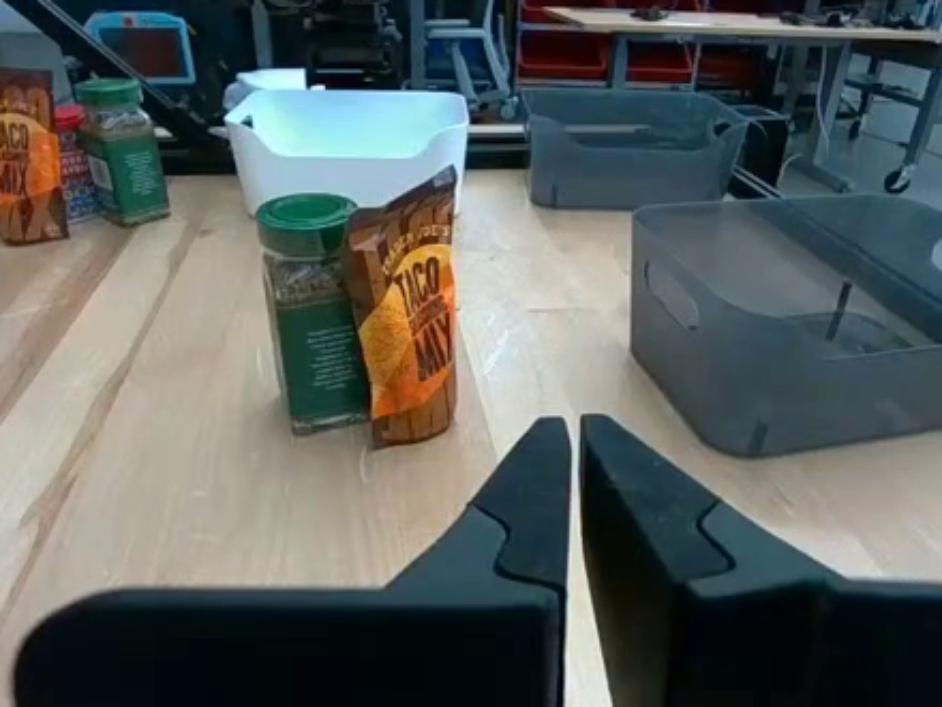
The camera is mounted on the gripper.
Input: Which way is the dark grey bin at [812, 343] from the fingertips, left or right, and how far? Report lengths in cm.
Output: Right by 11.9 cm.
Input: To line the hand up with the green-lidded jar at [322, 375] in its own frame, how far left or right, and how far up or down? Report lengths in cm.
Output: Left by 9.4 cm and down by 8.3 cm.
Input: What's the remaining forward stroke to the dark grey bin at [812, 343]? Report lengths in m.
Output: About 0.171 m.
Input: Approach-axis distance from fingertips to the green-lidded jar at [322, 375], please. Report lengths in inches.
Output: About 7.9 in.
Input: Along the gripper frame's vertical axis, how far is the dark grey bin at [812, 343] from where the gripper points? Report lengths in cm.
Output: Down by 5.4 cm.
